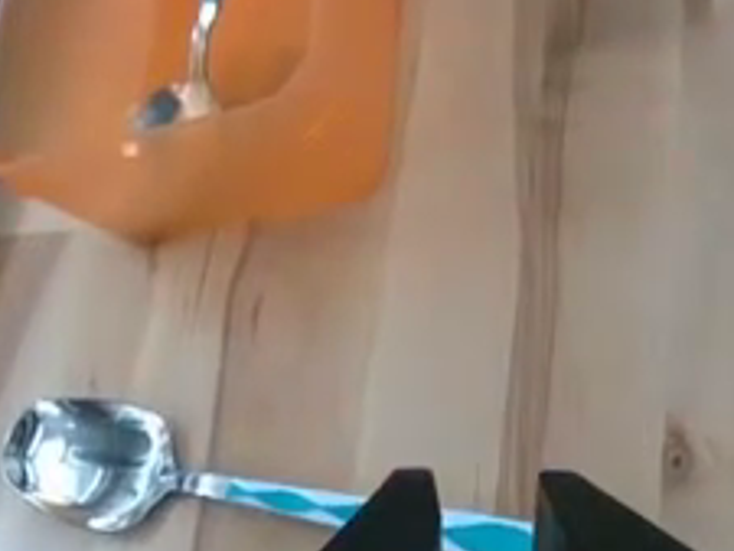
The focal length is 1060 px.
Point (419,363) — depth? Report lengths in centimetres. The camera is 31.2 cm from point (419,363).
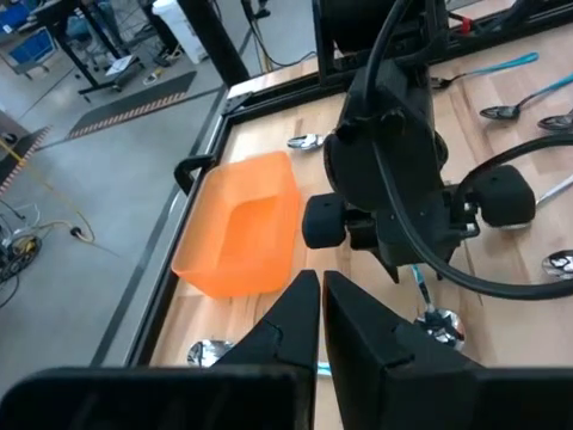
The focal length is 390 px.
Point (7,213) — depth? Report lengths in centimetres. The camera is 307.5 cm from point (7,213).
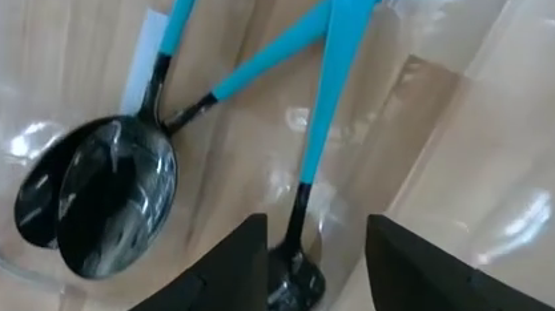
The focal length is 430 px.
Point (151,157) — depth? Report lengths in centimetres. The camera is 13.1 cm from point (151,157).
